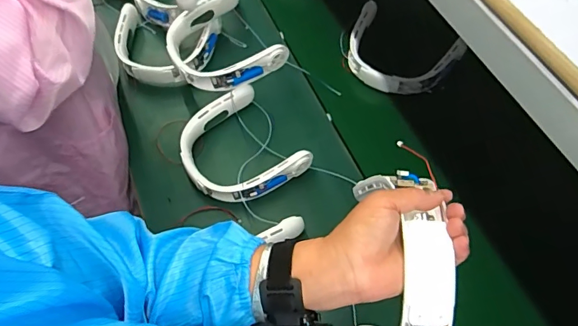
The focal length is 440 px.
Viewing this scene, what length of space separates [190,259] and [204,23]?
0.683 metres

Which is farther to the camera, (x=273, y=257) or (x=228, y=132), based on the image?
(x=228, y=132)

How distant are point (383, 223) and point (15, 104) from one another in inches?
16.48

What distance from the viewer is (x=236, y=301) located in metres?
0.370

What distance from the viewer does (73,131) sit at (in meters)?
0.707

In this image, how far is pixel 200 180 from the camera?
2.552ft

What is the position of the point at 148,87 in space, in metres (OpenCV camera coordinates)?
(-0.315, -0.168, 0.972)

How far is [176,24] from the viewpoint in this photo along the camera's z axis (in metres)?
0.904

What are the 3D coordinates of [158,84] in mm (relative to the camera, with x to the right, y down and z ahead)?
(-287, -172, 957)

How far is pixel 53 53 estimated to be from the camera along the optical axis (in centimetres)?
51.2

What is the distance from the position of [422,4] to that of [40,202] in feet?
3.087

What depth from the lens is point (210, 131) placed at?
0.873m

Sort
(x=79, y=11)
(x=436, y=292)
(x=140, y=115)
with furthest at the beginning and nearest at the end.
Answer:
(x=140, y=115) → (x=79, y=11) → (x=436, y=292)

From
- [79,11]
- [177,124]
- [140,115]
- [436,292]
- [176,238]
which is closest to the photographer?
[436,292]

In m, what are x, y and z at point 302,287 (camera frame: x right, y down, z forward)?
(0.011, 0.103, 0.362)

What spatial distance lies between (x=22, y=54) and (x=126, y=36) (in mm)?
531

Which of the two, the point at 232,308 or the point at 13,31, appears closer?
the point at 232,308

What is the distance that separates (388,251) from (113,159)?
0.572 meters

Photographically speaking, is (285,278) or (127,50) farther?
(127,50)

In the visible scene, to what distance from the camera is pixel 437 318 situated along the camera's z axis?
1.179 feet

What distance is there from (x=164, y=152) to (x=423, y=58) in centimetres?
56.8

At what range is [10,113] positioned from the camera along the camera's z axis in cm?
48.8

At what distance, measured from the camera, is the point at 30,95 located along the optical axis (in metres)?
0.487
